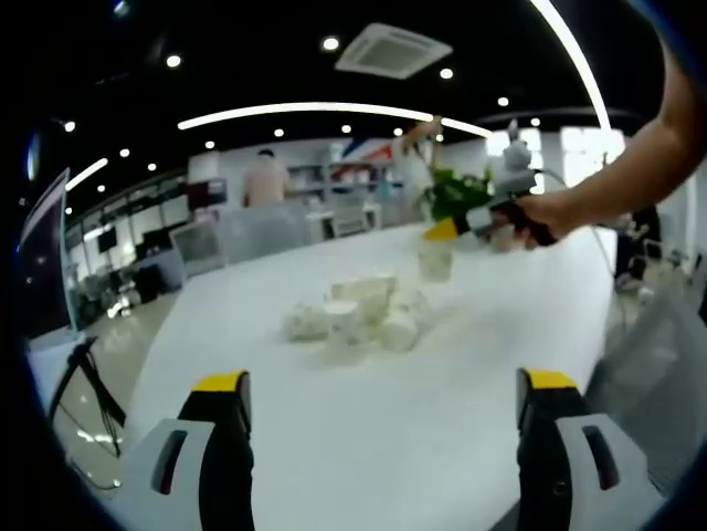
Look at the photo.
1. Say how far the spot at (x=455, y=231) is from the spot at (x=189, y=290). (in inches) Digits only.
36.8
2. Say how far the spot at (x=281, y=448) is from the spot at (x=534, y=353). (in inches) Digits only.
14.2
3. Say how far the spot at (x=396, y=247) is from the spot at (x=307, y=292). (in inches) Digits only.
18.7
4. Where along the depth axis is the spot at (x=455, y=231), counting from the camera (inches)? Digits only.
11.9
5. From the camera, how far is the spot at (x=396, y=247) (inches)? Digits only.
37.9
